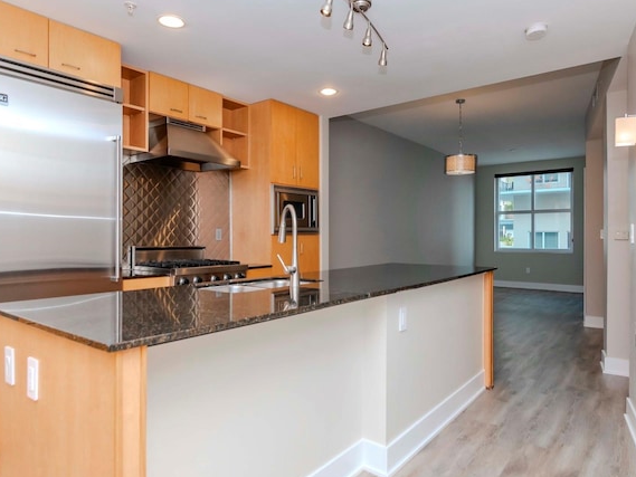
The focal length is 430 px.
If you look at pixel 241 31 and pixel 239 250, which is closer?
pixel 241 31

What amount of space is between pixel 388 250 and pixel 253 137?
3167 millimetres

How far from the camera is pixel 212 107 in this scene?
3.89m

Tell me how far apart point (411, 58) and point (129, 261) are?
2757mm

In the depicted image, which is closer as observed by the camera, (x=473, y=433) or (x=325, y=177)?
(x=473, y=433)

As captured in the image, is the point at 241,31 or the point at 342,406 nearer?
the point at 342,406

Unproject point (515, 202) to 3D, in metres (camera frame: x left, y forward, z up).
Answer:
(-4.51, 9.80, 0.82)

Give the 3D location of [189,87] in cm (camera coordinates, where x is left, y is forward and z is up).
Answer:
(109, 367, 128)

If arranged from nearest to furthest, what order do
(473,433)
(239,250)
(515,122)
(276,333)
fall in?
(276,333)
(473,433)
(239,250)
(515,122)

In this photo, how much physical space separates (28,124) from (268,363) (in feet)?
6.52

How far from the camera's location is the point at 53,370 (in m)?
1.32

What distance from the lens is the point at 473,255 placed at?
10.1 metres

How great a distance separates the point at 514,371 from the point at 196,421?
10.6 ft

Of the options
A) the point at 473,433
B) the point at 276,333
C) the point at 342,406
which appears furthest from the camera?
the point at 473,433

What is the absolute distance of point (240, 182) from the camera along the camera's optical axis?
4.38m

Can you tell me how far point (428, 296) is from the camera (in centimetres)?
265

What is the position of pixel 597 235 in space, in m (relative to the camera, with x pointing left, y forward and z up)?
(-3.79, 5.82, 0.05)

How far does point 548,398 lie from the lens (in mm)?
3226

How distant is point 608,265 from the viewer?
150 inches

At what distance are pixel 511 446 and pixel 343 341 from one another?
1.24 metres

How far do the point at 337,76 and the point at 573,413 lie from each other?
3.04m

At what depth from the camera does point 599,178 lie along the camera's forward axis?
5.61 metres

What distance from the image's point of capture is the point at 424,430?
2.55 m
